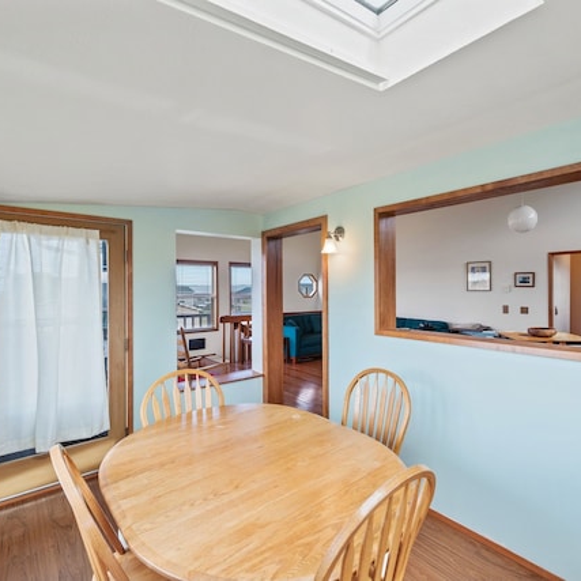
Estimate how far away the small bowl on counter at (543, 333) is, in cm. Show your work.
Edges: (526, 331), (557, 332)
True span ≈ 29.2 cm
Apparent span = √((557 - 526)² + (332 - 331)²) = 31 px
Focal length ≈ 360 px
Depth = focal length · true span / apparent span = 360 · 29.2 / 31 = 339.1 cm
